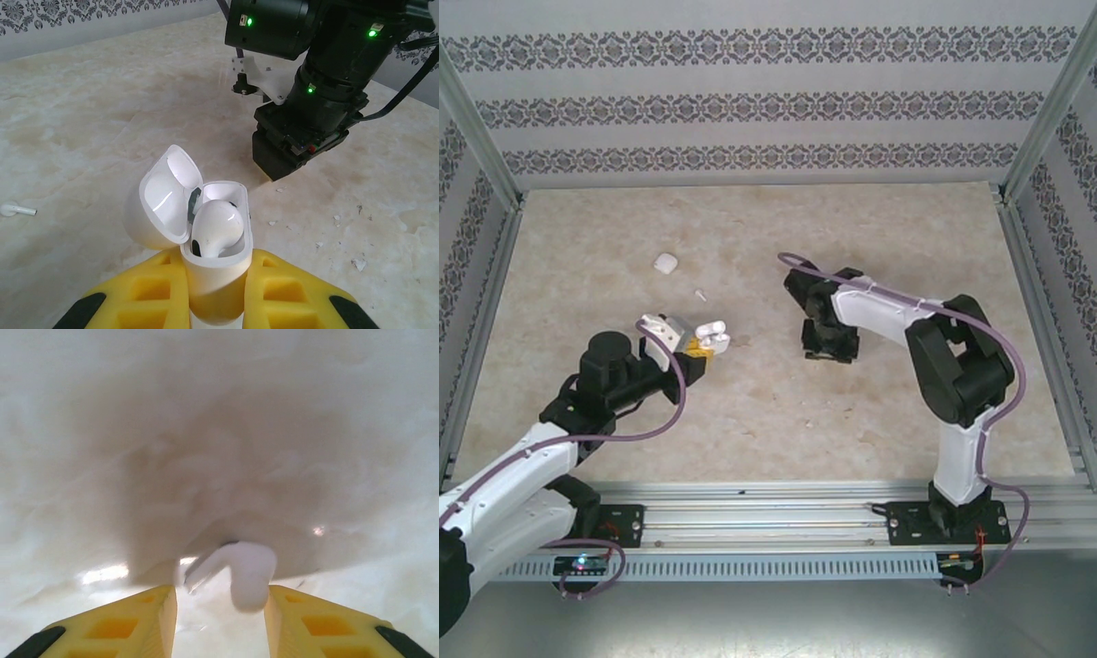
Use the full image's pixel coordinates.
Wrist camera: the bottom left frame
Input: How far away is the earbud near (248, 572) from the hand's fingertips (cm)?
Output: 1.3
